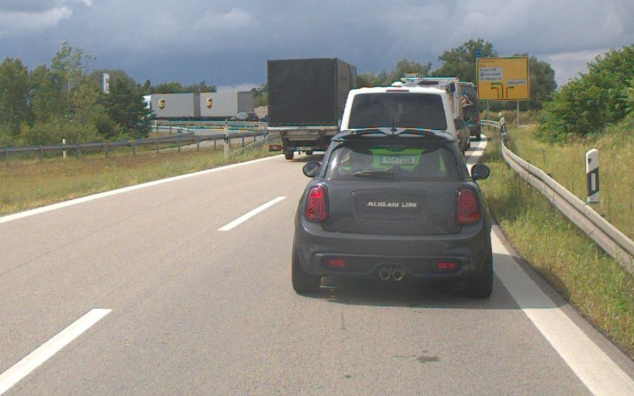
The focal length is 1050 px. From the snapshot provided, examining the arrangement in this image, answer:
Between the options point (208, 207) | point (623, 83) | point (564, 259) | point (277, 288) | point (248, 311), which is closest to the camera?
point (248, 311)

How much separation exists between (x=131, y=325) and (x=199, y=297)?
1.25 metres

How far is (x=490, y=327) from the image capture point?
7.97m

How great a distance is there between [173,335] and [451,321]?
83.3 inches

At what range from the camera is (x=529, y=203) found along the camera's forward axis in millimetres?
14898

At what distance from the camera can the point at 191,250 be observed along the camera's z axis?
12203 mm

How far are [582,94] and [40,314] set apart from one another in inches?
2110

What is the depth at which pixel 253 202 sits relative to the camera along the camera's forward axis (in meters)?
19.0

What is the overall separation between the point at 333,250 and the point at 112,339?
86.0 inches

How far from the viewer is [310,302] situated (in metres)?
8.93

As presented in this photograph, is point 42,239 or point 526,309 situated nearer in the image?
point 526,309

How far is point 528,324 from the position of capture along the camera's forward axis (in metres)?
8.04

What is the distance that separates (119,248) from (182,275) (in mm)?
2462

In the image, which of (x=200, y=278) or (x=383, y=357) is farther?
(x=200, y=278)

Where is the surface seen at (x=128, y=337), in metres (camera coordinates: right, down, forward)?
(-1.32, 0.93, 7.43)

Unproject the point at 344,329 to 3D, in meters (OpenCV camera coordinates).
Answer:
(0.20, 0.91, 7.79)

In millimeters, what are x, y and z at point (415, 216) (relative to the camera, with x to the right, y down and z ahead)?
(824, 146, 8952)

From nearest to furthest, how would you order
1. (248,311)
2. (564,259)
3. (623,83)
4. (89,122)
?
(248,311) < (564,259) < (623,83) < (89,122)

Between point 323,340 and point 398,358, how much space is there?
758 millimetres

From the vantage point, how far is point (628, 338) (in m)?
7.48

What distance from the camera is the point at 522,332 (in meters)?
7.76

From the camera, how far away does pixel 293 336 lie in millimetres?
7578

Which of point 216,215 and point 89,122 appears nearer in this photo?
point 216,215
